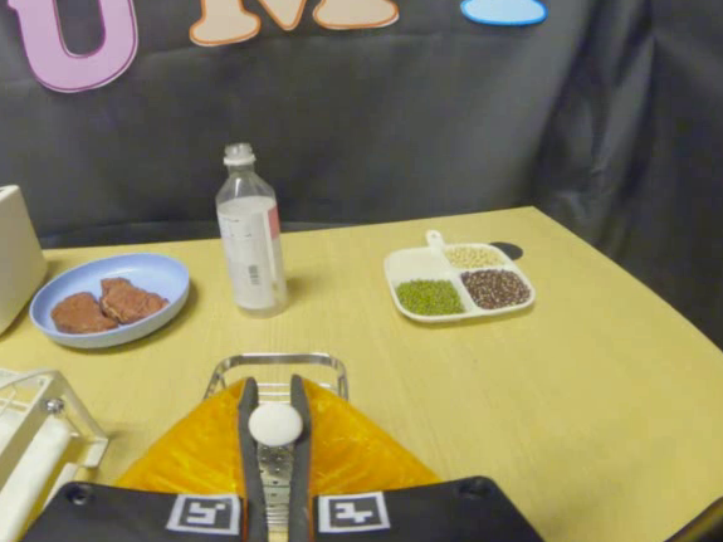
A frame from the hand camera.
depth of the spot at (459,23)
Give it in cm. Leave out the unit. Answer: 59.2
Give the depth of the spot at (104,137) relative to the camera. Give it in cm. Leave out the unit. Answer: 60.1
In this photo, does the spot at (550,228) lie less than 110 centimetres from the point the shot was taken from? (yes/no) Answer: Yes.
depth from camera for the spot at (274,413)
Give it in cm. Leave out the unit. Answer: 10.9
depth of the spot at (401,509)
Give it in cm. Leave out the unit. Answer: 7.1
